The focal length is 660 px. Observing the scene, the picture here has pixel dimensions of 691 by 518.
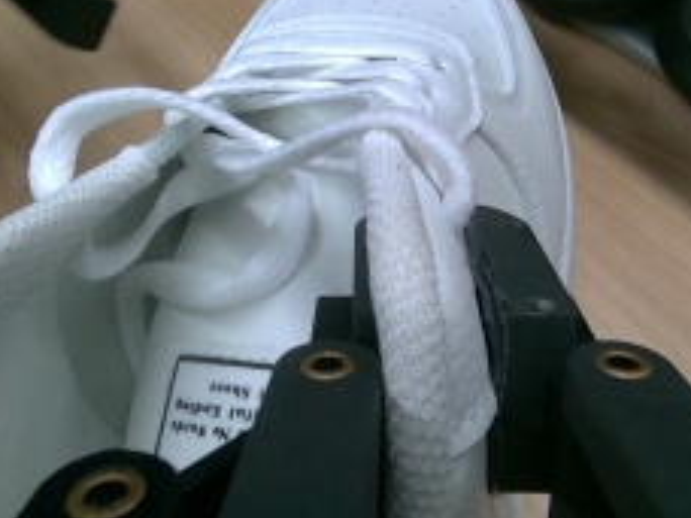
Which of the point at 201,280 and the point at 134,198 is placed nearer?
the point at 134,198

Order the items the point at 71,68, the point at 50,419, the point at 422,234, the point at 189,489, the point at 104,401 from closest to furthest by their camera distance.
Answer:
the point at 189,489 → the point at 422,234 → the point at 50,419 → the point at 104,401 → the point at 71,68

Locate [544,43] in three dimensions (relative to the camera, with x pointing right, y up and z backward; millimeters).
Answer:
(87, 94, -280)

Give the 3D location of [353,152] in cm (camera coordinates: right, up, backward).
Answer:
(0.2, 2.1, -12.7)

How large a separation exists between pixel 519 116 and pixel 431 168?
5.9 cm

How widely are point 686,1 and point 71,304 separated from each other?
0.227m

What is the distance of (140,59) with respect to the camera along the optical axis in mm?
333

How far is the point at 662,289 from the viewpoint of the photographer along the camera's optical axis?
0.214 meters

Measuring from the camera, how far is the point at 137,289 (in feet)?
0.465

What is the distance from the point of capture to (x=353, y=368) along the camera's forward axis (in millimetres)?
74

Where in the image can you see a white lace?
(410, 304)

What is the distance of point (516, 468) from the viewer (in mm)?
79

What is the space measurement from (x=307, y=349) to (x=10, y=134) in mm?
302

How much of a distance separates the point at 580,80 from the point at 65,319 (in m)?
0.226

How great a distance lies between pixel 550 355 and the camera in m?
0.076

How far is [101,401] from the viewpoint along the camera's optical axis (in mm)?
134

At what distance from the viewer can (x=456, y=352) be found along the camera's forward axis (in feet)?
0.264

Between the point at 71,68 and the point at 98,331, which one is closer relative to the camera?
the point at 98,331
